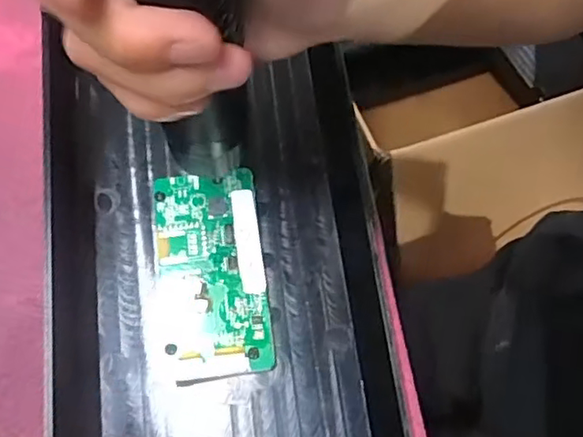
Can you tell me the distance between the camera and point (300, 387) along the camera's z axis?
0.871 ft

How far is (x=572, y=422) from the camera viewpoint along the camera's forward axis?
39.1cm

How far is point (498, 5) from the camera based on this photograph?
0.275m

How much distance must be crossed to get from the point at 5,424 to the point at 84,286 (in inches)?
2.76

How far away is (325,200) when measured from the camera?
0.291 meters

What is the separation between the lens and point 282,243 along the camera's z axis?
28.5 cm

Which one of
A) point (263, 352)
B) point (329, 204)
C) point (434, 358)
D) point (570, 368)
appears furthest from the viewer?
point (434, 358)

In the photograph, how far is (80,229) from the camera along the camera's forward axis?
295mm

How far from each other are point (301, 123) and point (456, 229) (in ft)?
1.213

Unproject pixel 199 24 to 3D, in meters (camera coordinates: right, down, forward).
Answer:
(-0.024, -0.050, 0.155)

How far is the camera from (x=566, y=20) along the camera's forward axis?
31.7 centimetres

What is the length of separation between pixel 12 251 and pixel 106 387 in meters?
0.083

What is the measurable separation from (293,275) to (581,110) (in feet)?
1.424

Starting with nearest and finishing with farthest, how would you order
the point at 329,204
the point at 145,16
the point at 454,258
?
the point at 145,16 → the point at 329,204 → the point at 454,258

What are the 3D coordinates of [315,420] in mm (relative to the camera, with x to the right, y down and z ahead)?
(11, 88, 262)

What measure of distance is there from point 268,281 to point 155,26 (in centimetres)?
15.2

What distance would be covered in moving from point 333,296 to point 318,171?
61mm

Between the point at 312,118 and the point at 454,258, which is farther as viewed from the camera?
the point at 454,258

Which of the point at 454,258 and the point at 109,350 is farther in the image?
the point at 454,258

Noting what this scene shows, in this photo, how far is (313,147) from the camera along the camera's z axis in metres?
0.294

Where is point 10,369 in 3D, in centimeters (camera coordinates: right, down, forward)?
(-12.9, 6.9, 27.0)

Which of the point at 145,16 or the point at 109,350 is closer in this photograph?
the point at 145,16

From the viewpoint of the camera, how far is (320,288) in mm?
278
